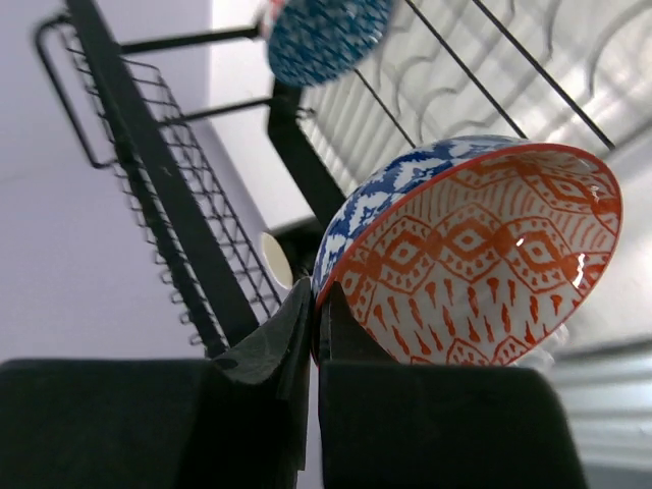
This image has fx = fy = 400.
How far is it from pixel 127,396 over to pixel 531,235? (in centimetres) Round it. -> ~16 cm
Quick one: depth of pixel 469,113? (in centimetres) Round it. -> ~31 cm
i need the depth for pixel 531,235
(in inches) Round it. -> ~6 in
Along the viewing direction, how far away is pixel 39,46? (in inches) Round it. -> ~11 in
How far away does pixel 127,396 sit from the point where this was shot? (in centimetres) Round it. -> ~3 cm
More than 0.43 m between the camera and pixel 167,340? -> yes
